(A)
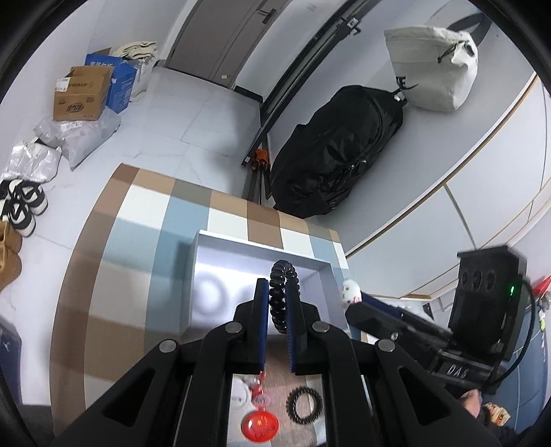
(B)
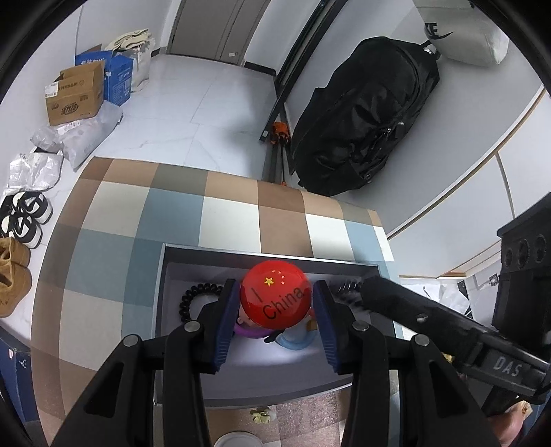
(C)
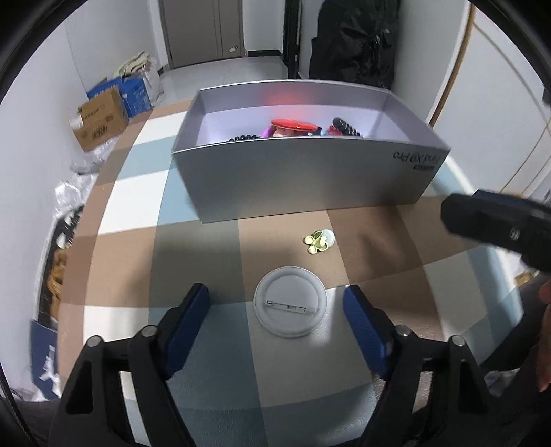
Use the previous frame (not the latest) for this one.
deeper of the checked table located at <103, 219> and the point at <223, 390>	the checked table located at <103, 219>
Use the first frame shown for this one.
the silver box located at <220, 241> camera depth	21.7 cm
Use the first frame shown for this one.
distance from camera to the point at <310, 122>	55.9 cm
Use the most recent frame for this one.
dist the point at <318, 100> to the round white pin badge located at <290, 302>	17.0 cm
